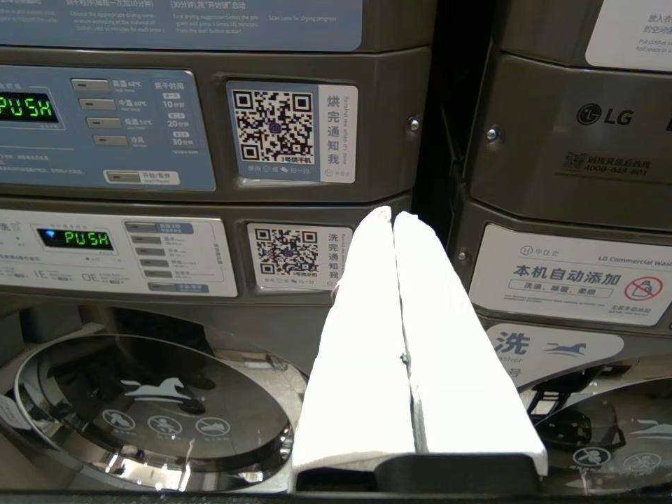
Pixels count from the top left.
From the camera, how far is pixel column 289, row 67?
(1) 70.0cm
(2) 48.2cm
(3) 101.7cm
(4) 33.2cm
(4) 33.2cm
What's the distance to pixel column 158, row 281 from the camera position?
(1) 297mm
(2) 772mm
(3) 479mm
(3) 479mm
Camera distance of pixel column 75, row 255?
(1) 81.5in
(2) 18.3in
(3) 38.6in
(2) 18.3in
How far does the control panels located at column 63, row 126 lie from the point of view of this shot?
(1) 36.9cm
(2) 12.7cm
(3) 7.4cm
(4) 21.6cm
(1) 36.9cm
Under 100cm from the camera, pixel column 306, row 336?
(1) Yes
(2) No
(1) Yes
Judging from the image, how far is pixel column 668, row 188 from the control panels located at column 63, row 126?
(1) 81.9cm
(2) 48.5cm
(2) 48.5cm
